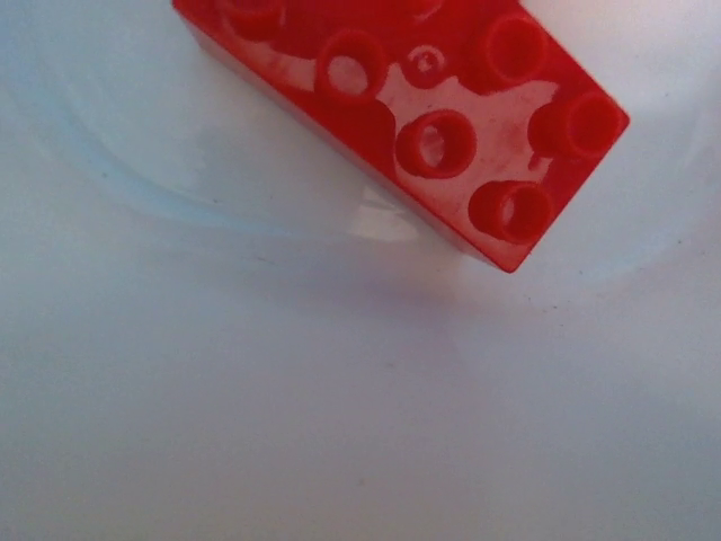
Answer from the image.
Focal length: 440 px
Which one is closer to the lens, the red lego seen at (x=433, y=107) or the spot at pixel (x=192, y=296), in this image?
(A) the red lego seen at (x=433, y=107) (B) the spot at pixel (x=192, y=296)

A

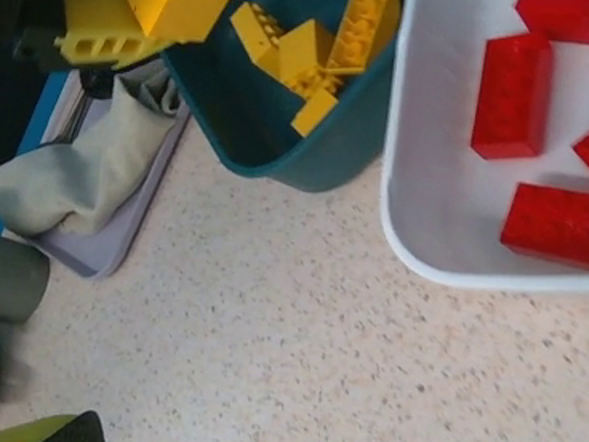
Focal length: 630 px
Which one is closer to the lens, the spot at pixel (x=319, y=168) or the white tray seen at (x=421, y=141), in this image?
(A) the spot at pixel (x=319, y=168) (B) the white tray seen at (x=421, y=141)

B

